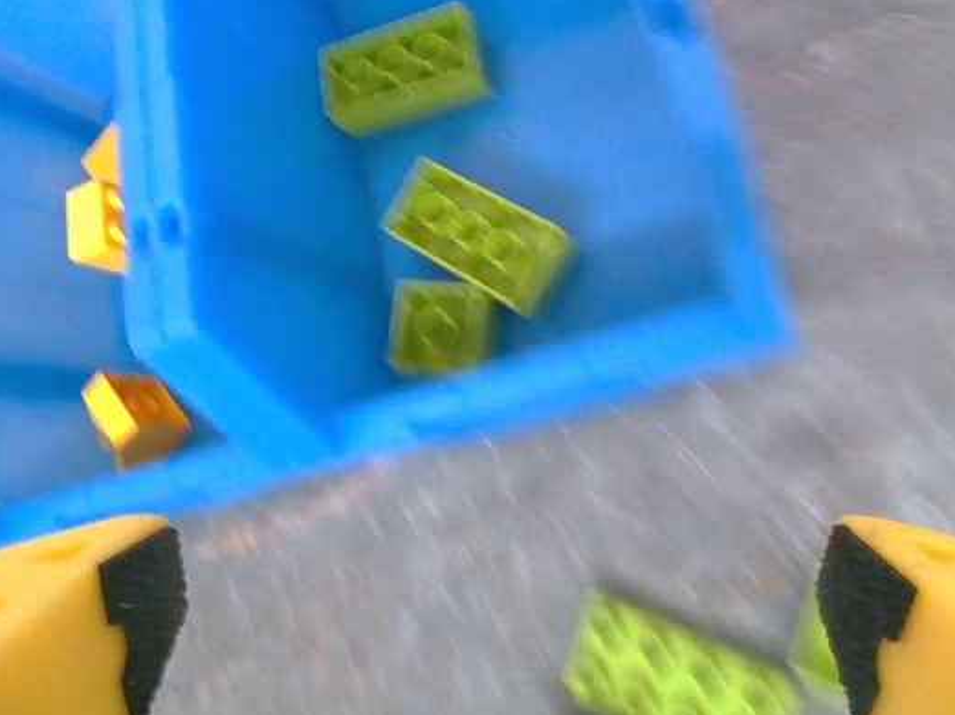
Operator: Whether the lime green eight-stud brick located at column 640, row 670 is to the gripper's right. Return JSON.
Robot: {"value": true}
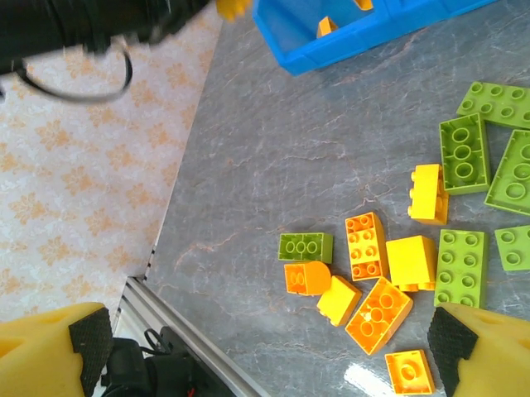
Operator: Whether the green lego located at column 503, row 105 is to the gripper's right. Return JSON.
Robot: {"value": true}
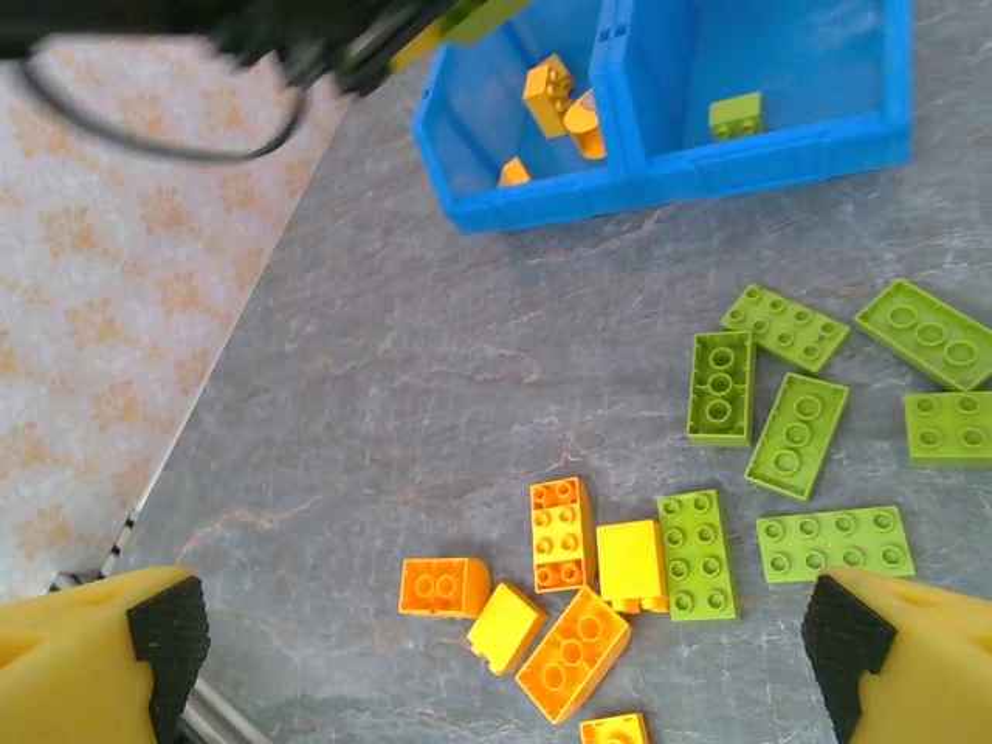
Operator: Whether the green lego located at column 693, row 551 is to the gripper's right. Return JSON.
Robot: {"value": true}
